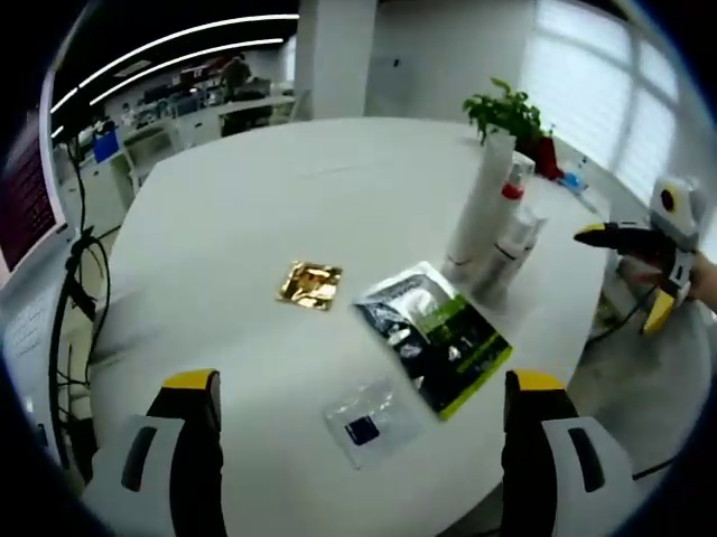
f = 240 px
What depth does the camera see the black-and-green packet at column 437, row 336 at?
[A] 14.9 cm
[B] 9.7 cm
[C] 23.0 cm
C

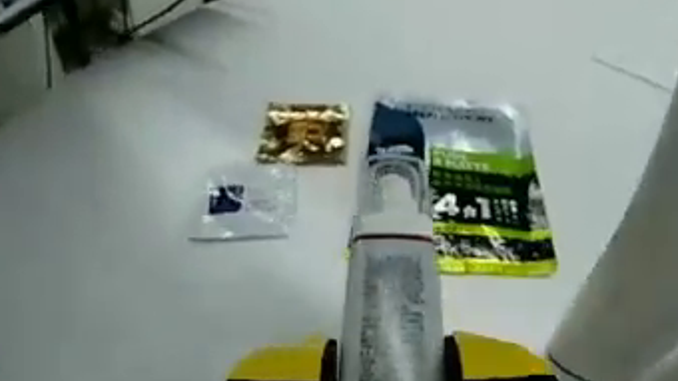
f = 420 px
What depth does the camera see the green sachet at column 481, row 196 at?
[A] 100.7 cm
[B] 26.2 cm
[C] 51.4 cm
B

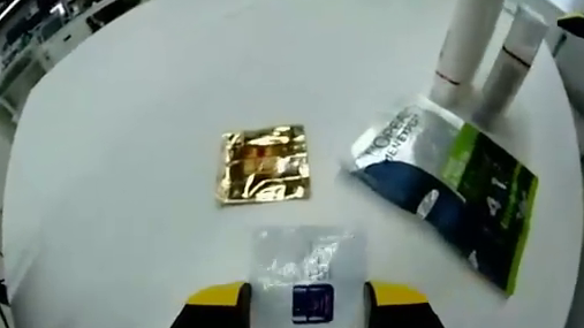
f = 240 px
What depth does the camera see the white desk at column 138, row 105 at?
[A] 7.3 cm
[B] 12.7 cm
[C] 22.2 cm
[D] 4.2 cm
C

